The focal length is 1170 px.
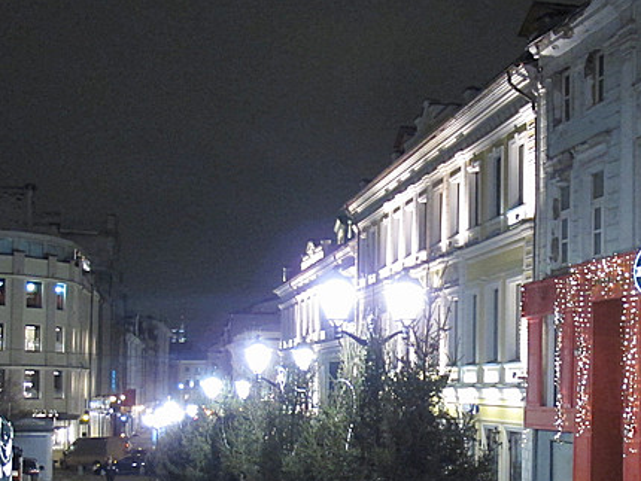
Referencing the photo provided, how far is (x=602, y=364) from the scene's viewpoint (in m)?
25.2

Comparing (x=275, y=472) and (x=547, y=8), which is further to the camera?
(x=547, y=8)

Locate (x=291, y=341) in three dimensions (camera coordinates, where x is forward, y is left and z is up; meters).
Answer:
(72.55, 1.75, -6.24)

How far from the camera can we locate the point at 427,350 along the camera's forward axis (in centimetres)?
1288

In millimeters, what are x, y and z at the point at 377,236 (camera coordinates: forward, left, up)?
(50630, -2483, 183)

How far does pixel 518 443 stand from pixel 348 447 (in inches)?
731

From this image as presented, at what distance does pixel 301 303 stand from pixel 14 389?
23003 mm

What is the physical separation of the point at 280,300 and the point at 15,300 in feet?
59.3

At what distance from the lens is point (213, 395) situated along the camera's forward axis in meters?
36.4

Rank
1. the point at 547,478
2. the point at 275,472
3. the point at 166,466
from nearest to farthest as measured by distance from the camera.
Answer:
the point at 275,472 < the point at 547,478 < the point at 166,466

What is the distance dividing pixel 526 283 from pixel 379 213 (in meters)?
20.4

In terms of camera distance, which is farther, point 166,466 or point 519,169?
point 166,466

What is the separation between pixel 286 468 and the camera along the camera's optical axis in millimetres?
15960

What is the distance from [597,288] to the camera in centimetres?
2526

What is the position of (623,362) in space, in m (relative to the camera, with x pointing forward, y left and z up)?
(24.29, -6.44, -2.57)

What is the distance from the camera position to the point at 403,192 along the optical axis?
45626mm

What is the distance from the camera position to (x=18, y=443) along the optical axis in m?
57.0

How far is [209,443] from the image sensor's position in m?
33.2

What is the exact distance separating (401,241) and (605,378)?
21.1 metres

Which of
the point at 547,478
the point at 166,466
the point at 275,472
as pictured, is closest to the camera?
the point at 275,472

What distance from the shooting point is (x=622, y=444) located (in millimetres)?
24980

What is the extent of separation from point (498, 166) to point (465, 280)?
3900mm
